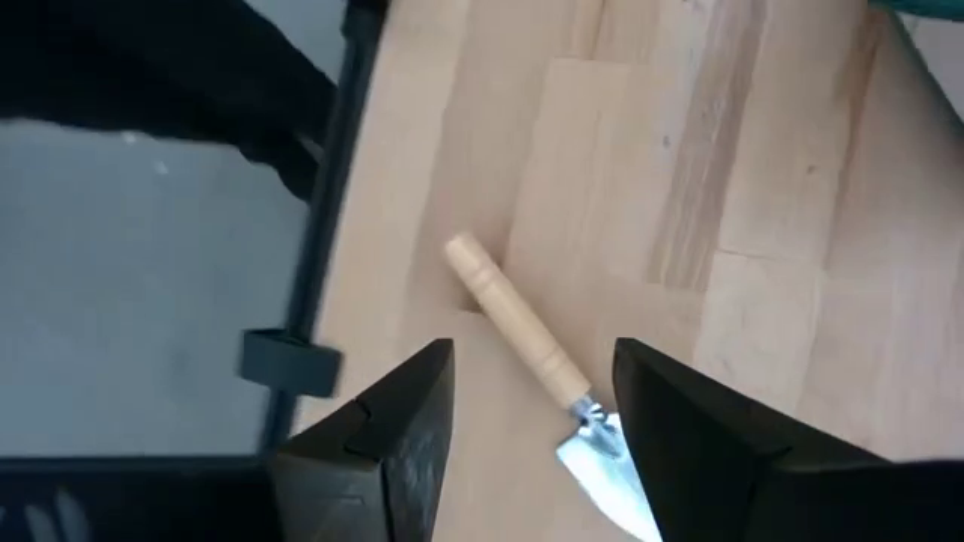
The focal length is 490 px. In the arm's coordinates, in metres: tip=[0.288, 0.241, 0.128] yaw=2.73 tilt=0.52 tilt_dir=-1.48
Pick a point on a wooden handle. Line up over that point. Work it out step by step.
Wooden handle: pixel (533, 344)
Where the gripper would land: (578, 335)
Gap right in the image ≈ -0.019 m
Gap up in the image ≈ -0.003 m
Image right, in the arm's axes = (cos(yaw), sin(yaw)) = (cos(2.73), sin(2.73)) = (-0.916, 0.400)
Image up, in the arm's axes = (-sin(yaw), cos(yaw)) = (-0.400, -0.916)
Move = gap right · image right + gap up · image up = -0.019 · (-0.916, 0.400) + (-0.003) · (-0.400, -0.916) = (0.019, -0.005) m
New position = tip + move = (0.288, 0.241) + (0.019, -0.005) = (0.307, 0.236) m
Distance to move = √(0.019² + (-0.005)²) = 0.01965 m
Lined up before the move (within 0.02 m)? 0.01965 < 0.02, so yes
